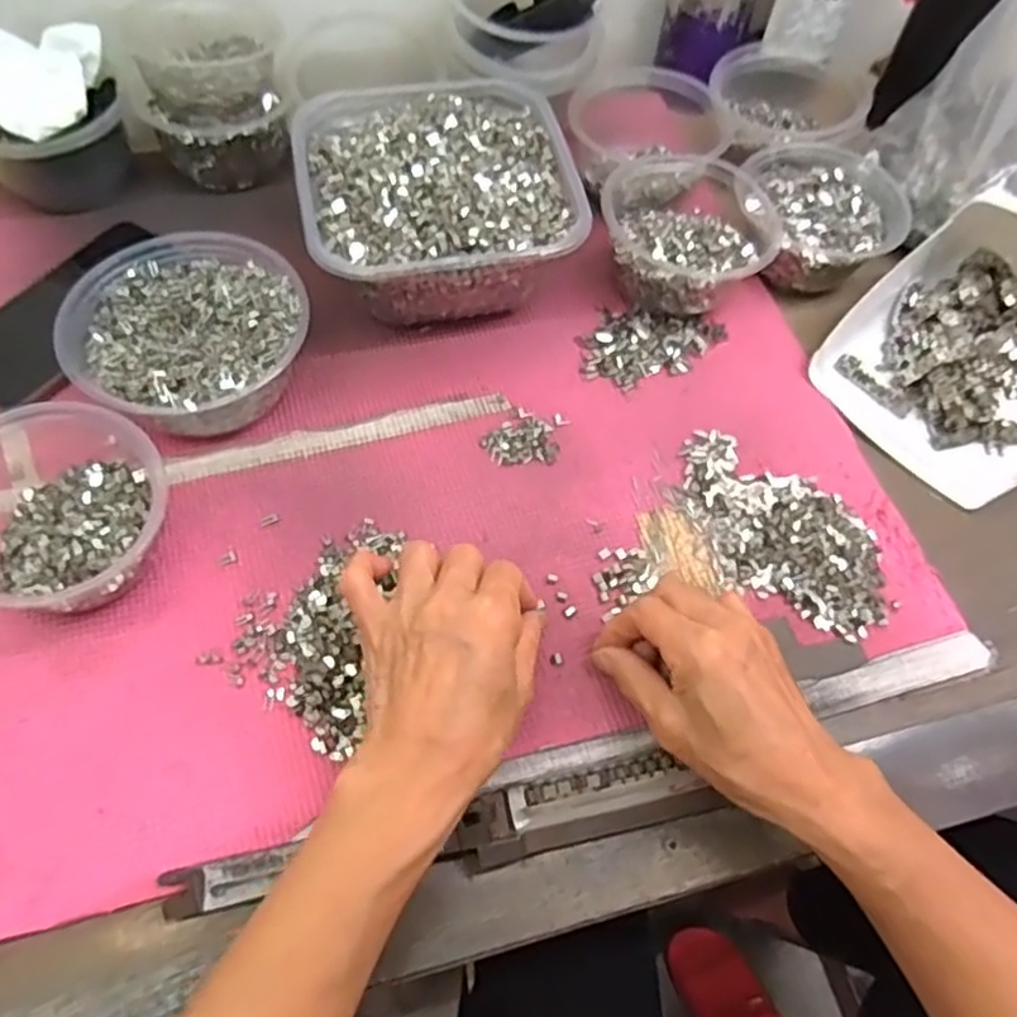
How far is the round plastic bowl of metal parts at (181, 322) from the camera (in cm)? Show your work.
Opposite edges: (52, 335), (307, 335)
Real span ≈ 15.5 cm
Span in the image = 307 − 52 = 255 px
Focal length ≈ 770 px
Distance = focal length × real span ÷ span in the image = 770 × 15.5 ÷ 255 = 46.8 cm
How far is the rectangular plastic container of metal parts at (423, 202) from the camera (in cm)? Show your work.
Opposite edges: (299, 202), (589, 202)
Real span ≈ 19.6 cm
Span in the image = 589 − 299 = 290 px
Distance = focal length × real span ÷ span in the image = 770 × 19.6 ÷ 290 = 52.0 cm
